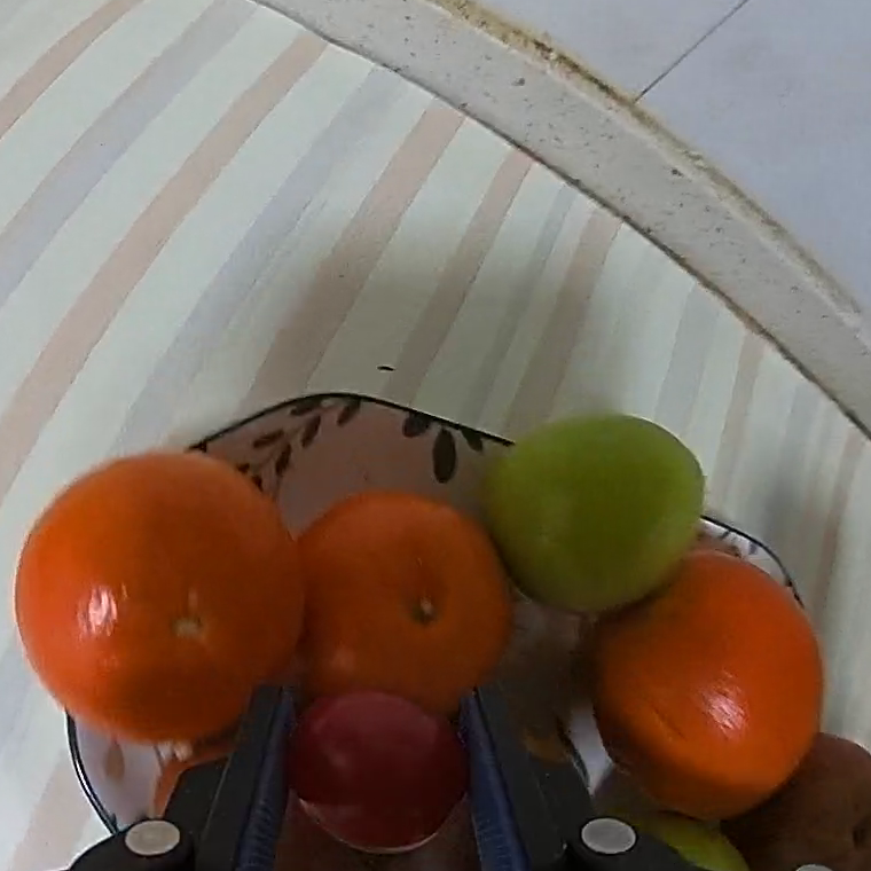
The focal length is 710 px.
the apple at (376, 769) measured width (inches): 1.2
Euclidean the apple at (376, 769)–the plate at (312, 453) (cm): 11.1
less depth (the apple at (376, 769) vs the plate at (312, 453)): apple
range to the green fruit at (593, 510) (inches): 6.7
